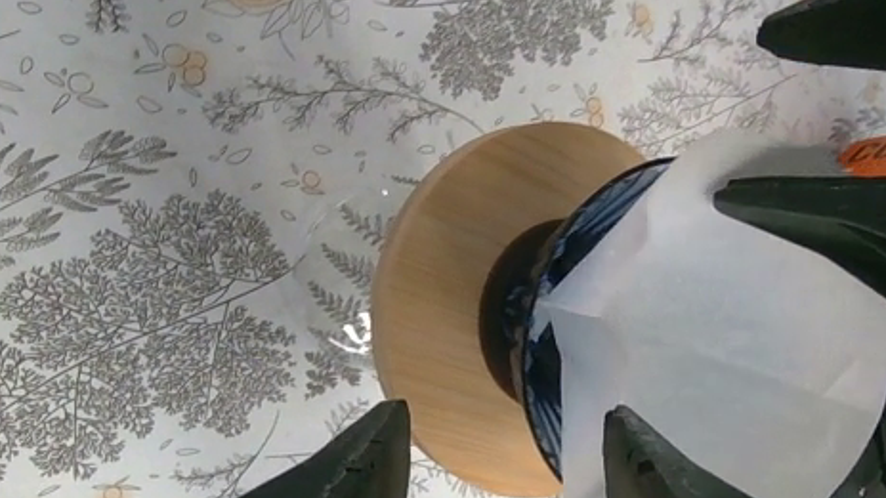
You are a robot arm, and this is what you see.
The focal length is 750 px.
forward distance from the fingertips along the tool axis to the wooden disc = 9.4 centimeters
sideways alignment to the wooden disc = 0.4 centimeters right
